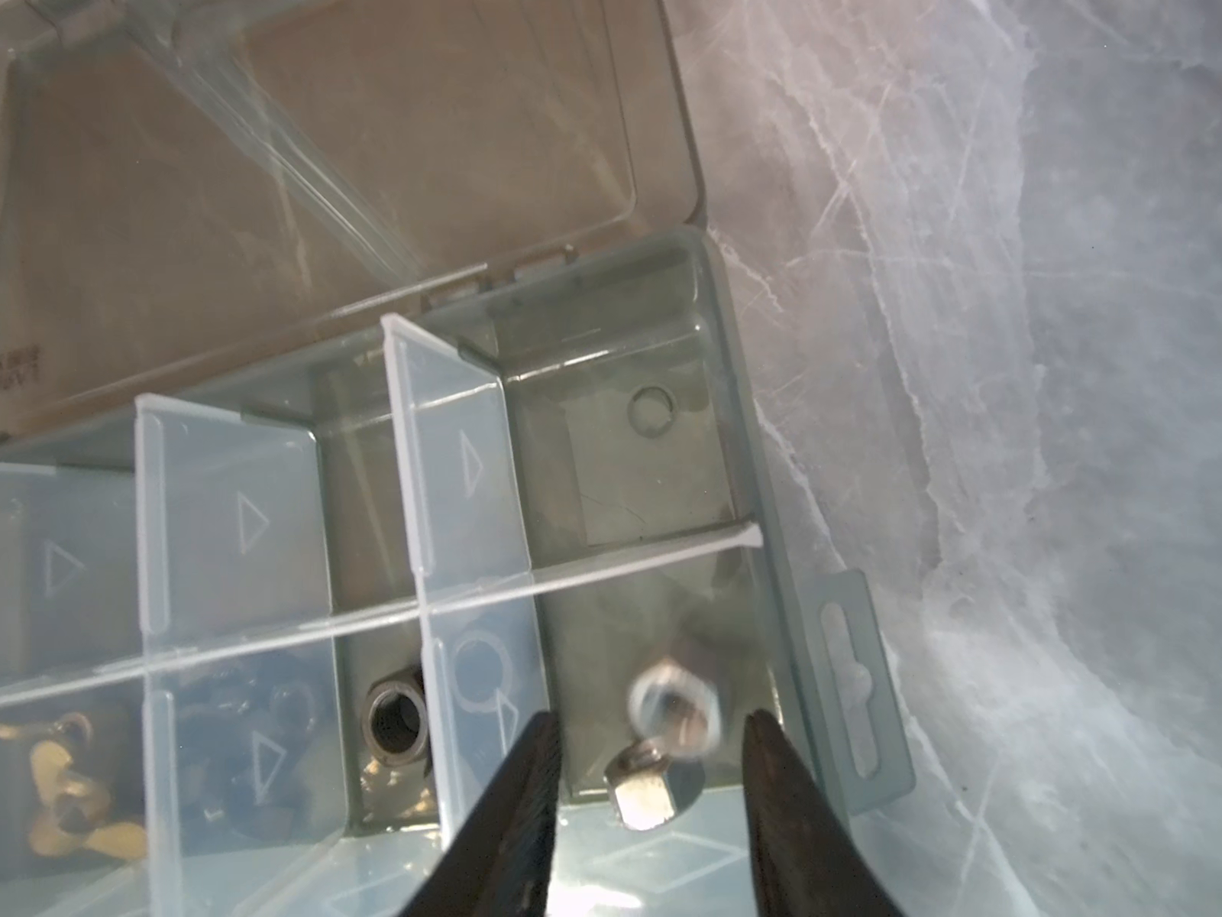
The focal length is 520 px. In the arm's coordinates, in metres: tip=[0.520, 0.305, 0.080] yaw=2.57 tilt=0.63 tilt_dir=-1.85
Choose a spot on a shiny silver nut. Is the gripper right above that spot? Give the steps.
Shiny silver nut: at (654, 785)
Spot straight below the gripper: (687, 657)
Error right in the picture ~ -0.004 m
Error up in the picture ~ -0.023 m
Picture right, in the arm's axes = (cos(yaw), sin(yaw)) = (cos(2.57), sin(2.57)) = (-0.841, 0.541)
Picture up, in the arm's axes = (-sin(yaw), cos(yaw)) = (-0.541, -0.841)
Move = error right * picture right + error up * picture up = -0.004 * (-0.841, 0.541) + (-0.023) * (-0.541, -0.841) = (0.016, 0.017) m
Goal = tip + move = (0.520, 0.305) + (0.016, 0.017) = (0.536, 0.322) m
Length of the move = sqrt(0.016**2 + 0.017**2) = 0.023 m
Lined up (within 0.02 m)? 0.023 >= 0.02, so no
